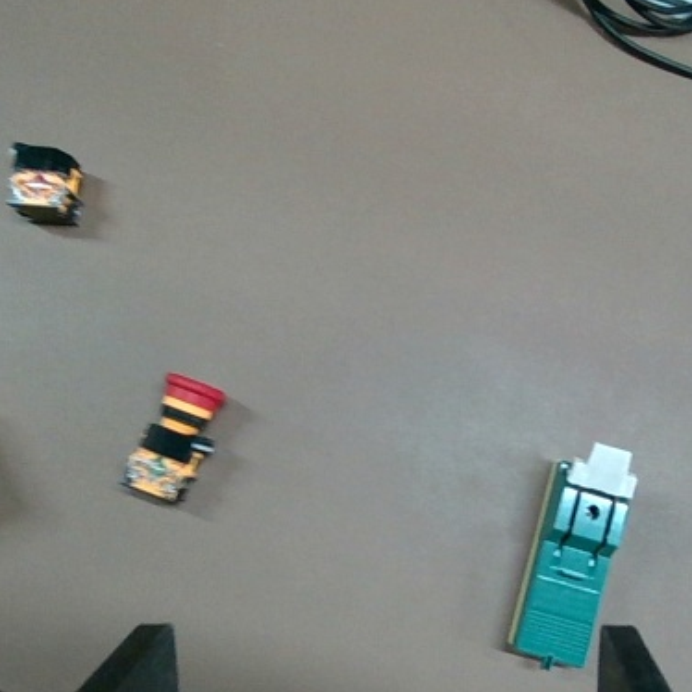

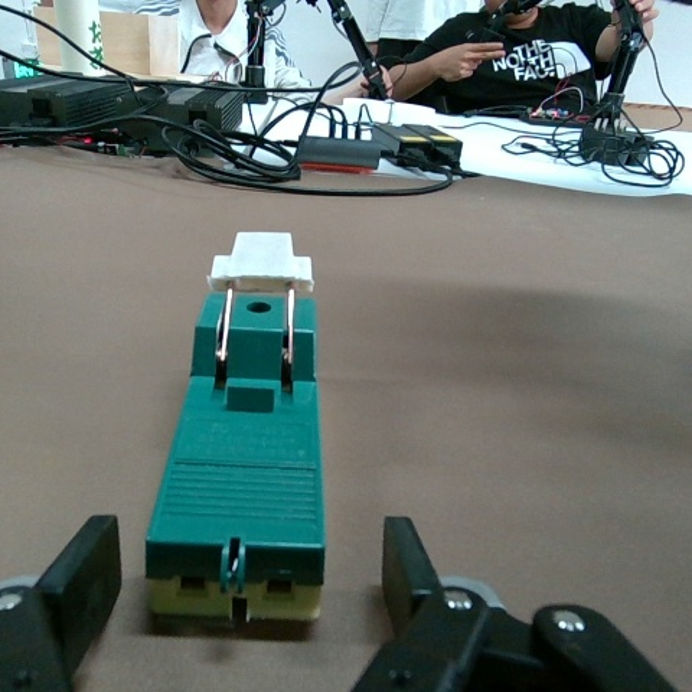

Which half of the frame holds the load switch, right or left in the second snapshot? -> Left.
